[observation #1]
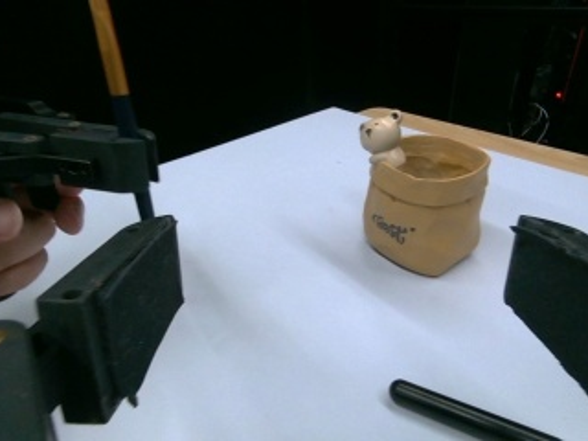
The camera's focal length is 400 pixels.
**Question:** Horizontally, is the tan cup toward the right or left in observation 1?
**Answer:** right

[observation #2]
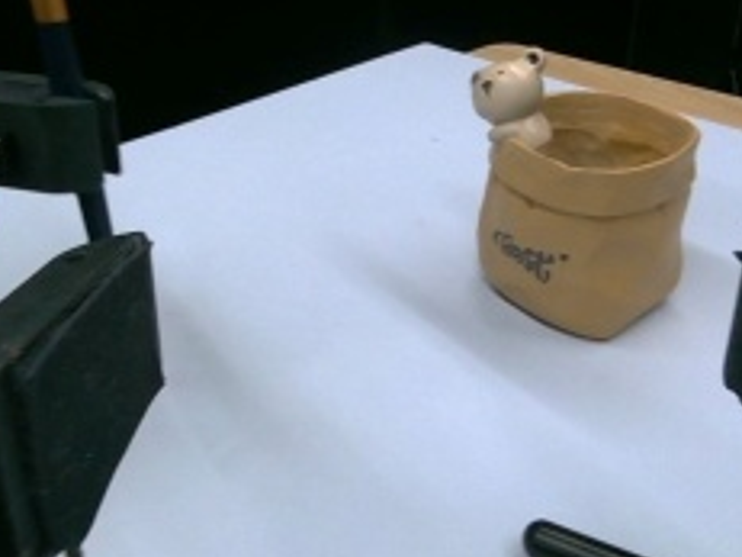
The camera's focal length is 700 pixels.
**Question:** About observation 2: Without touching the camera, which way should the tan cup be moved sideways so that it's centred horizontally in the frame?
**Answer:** left

